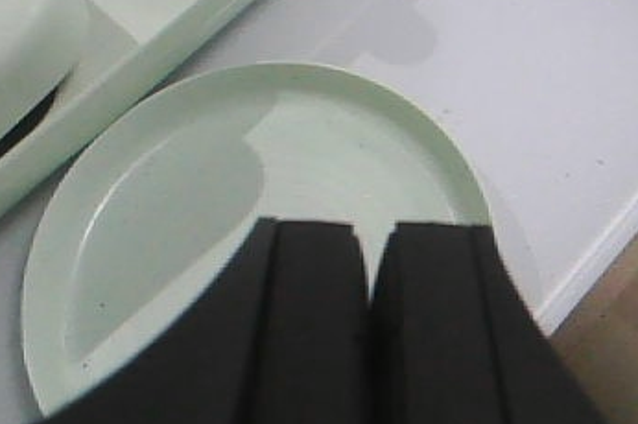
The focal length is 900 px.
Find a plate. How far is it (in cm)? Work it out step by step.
Location: (286, 141)
Edge pixels: (24, 285), (426, 116)
Apparent size = sqrt((426 - 24)^2 + (285 - 116)^2) = 436 px
True size: about 17.2 cm
Distance = focal length * true size / apparent size = 900 * 17.2 / 436 = 35.5 cm
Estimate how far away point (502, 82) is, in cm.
41.0
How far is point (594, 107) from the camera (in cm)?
40.1
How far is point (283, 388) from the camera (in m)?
0.083
